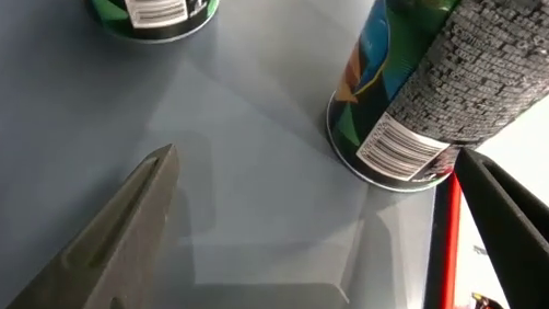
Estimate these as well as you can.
What's the distance to the flat grey shelf board at 260,244 from the camera position in centimeters? Answer: 14.1
I'd like the distance from the camera to the point at 4,240. I need it in centimeters. Answer: 13.6
How far is the point at 143,39 from me, looking through this camera in centimeters? Answer: 17.6
Let me know the depth of the point at 511,30. I need it in centimeters. Answer: 8.2
Let me check the distance from the flat grey shelf board at 260,244 to the point at 293,98. I need it in centimeters. Answer: 7.2
